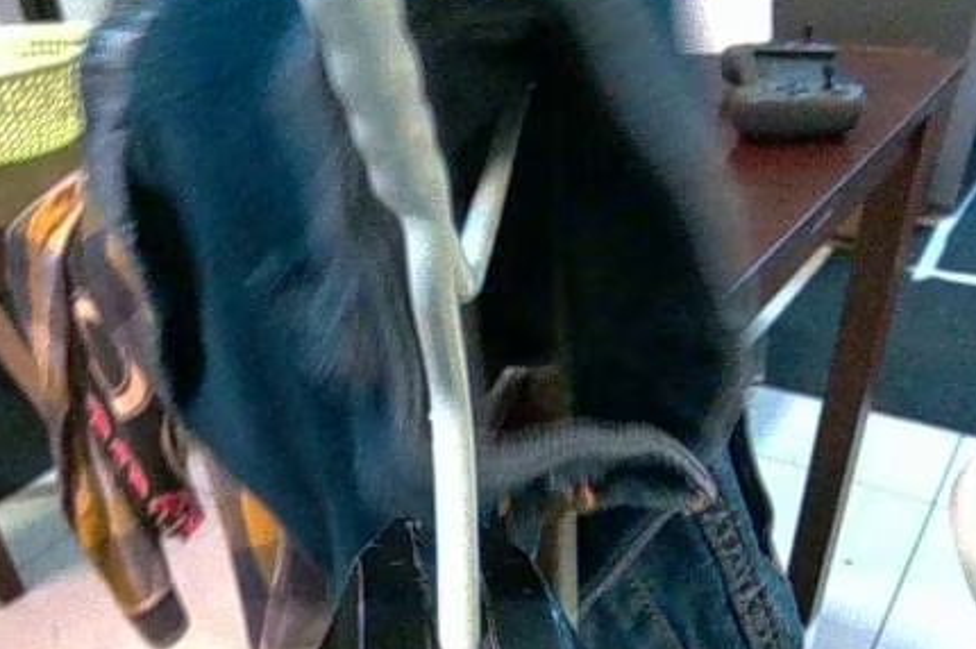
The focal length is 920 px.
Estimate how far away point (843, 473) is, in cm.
110.1
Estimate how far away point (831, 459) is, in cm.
110.2
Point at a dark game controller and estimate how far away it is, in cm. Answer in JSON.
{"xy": [791, 91], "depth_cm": 72.5}
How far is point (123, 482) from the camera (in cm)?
78.0
